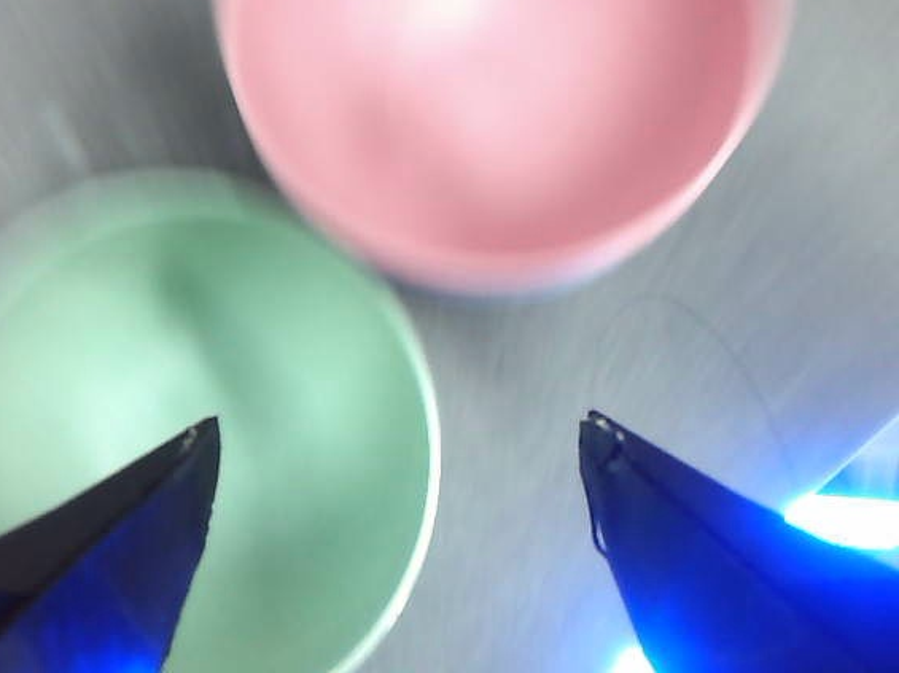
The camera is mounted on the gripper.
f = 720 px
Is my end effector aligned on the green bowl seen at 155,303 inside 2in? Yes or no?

no

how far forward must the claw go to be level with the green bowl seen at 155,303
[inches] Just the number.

5.1

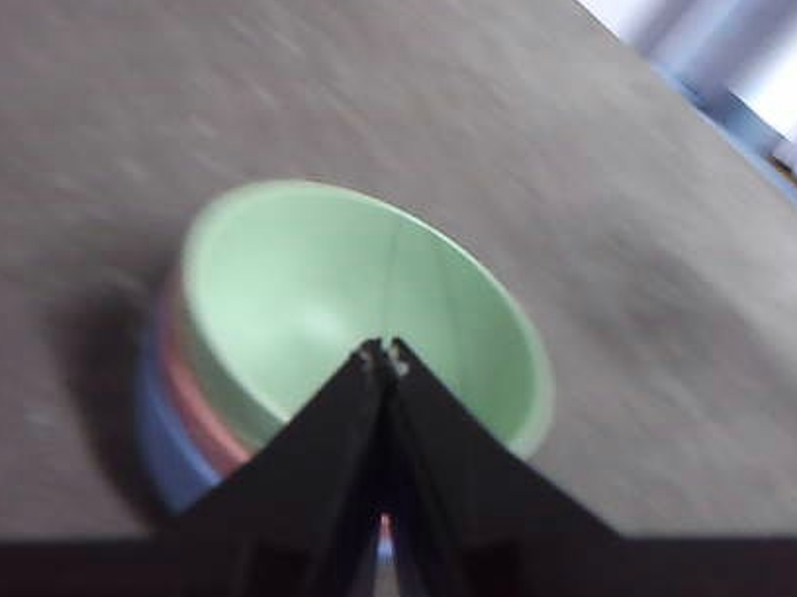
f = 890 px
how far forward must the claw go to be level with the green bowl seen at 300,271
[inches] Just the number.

9.9

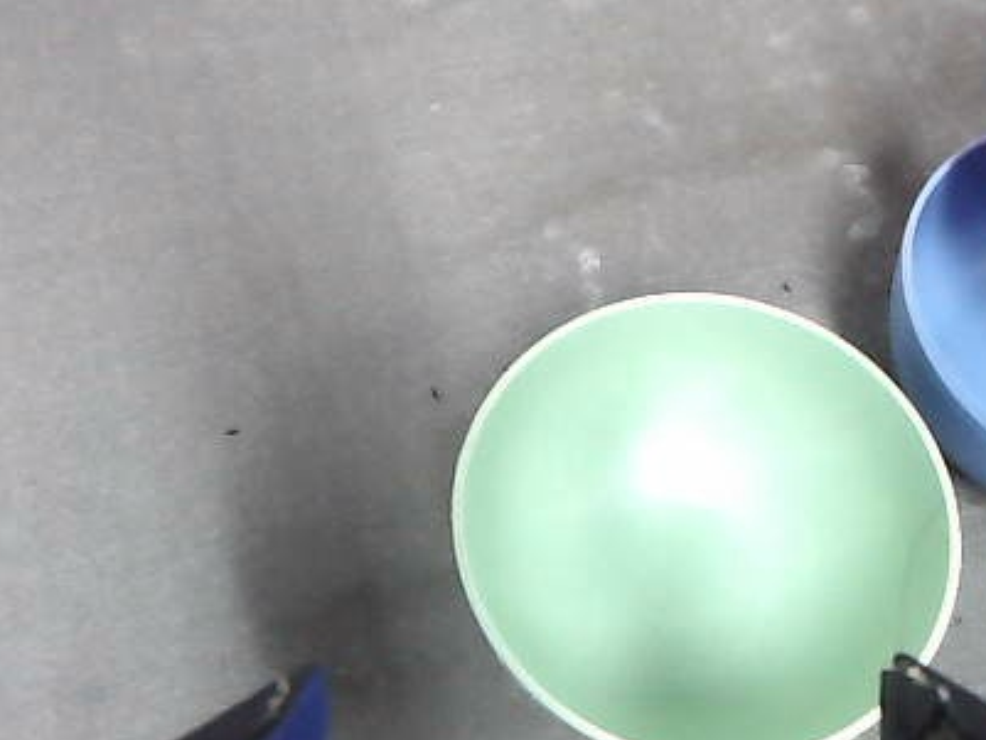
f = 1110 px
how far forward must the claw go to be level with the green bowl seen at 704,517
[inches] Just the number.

9.8

